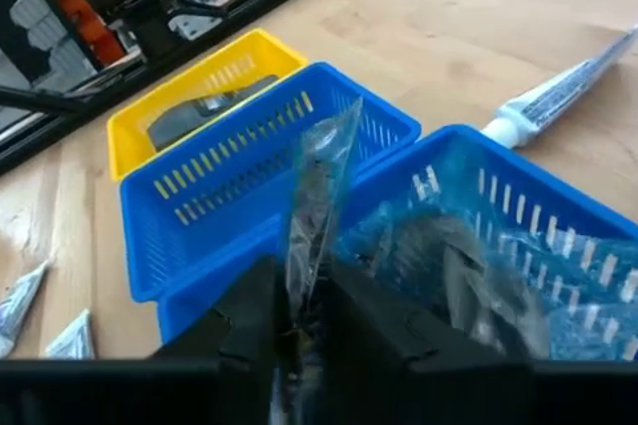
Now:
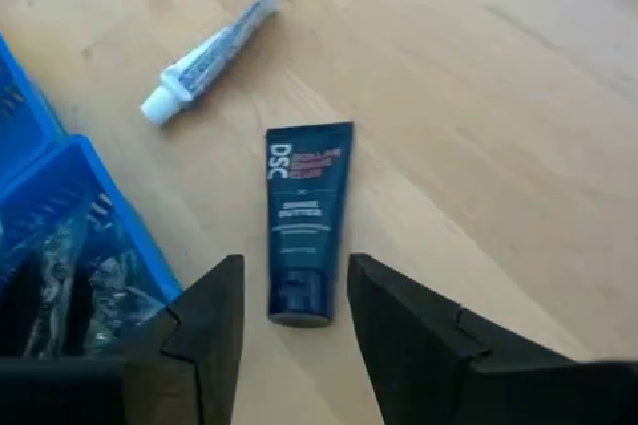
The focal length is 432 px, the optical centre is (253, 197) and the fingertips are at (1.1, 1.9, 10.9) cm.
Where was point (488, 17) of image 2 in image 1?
out of view
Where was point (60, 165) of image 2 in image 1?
[439, 147]
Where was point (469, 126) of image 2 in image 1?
out of view
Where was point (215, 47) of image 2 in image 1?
[575, 77]
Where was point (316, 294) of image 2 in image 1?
out of view
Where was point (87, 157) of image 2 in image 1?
[474, 139]
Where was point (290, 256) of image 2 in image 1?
out of view
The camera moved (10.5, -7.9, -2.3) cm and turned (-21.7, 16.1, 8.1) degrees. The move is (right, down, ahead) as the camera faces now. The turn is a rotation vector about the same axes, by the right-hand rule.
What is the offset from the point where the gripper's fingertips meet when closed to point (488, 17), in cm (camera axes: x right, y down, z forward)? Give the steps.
In image 1: out of view, so can't triangulate
Depth by eye ≈ 21.8 cm
Right of the camera ≈ 12.0 cm
Down from the camera ≈ -9.2 cm
From the fingertips = (right, down, depth) − fingertips = (12.0, -9.2, 21.8) − (1.1, 1.9, 10.9) = (10.9, -11.1, 10.9) cm
Between the fingers? no
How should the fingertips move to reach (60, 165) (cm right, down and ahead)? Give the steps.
In image 1: (439, 147)
Lens distortion: small
Corrected for the turn = (439, 147) rotated by (21.7, -16.1, -8.1) degrees = (300, -44)
Shift in x = 300 − 60 = 240 px
Pixels from centre = 300 − 253 = 47 px
Depth = (focal length × move right − pixels from centre × move ahead) / shift = (432 × 10.5 − 47 × (-2.3)) / 240 = (4536 − (-108.1)) / 240 = 4644.1 / 240 = 19.4 cm
Right of the camera = (x − centre x) × depth / focal length = (60 − 253) × 19.4 / 432 = -8.7 cm
Down from the camera = (y − centre y) × depth / focal length = (165 − 197) × 19.4 / 432 = -1.4 cm
From the fingertips = (right, down, depth) − fingertips = (-8.7, -1.4, 19.4) − (1.1, 1.9, 10.9) = (-9.8, -3.3, 8.5) cm
Between the fingers? no
